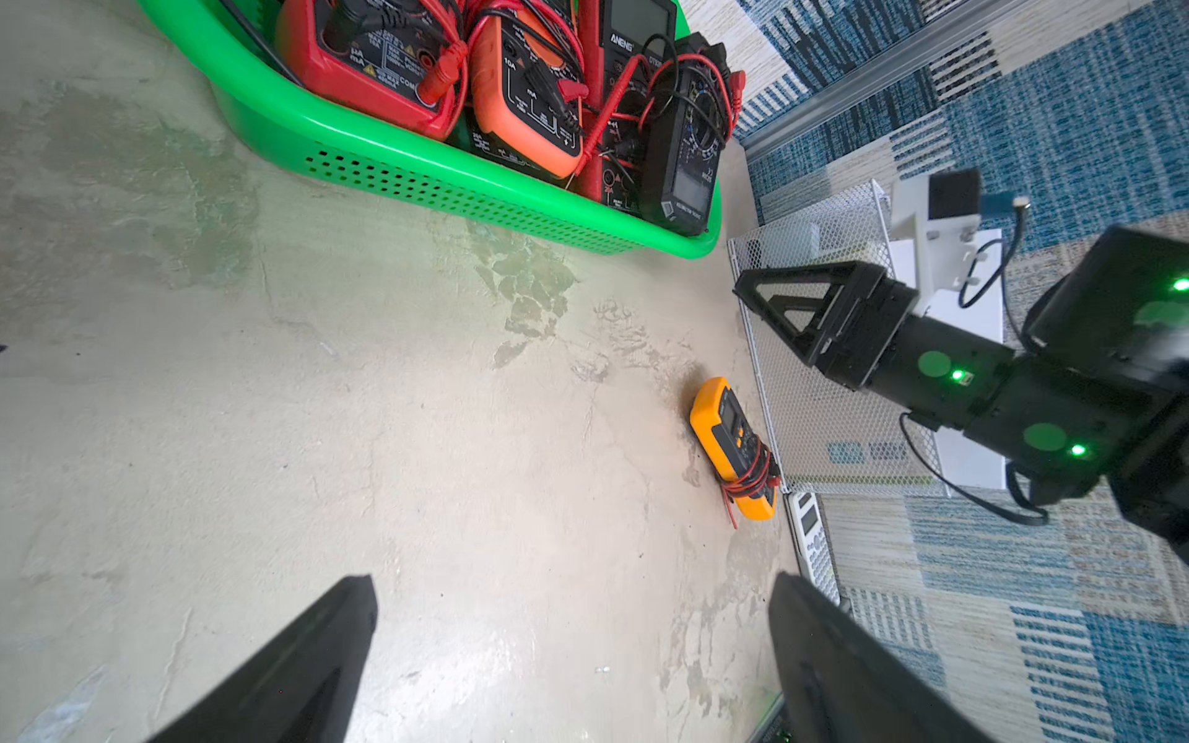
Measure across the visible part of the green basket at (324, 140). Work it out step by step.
True size ≈ 30.0 cm
Edges: (191, 61), (706, 254)
Apparent size = √((706 − 191)² + (254 − 61)²) = 550 px
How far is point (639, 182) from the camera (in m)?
0.320
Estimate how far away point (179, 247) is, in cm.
19.2
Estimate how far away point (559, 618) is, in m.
0.292
